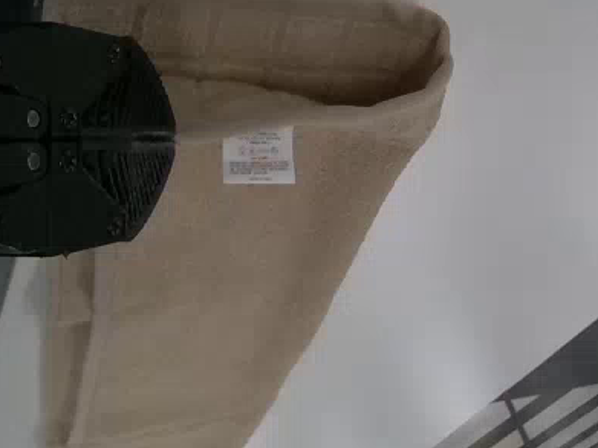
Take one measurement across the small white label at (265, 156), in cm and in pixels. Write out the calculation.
Physical span ≈ 3.6 cm
Endpoints: (222, 156), (292, 156)
Apparent span = 292 − 222 = 70 px
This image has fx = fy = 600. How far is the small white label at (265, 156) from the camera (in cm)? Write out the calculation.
Depth = focal length × physical span ÷ apparent span = 600 × 3.6 ÷ 70 = 30.9 cm
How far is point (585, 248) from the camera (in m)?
0.539
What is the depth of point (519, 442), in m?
5.312
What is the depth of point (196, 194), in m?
0.320
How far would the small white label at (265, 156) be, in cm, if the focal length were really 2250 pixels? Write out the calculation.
Depth = focal length × physical span ÷ apparent span = 2250 × 3.6 ÷ 70 = 115.7 cm
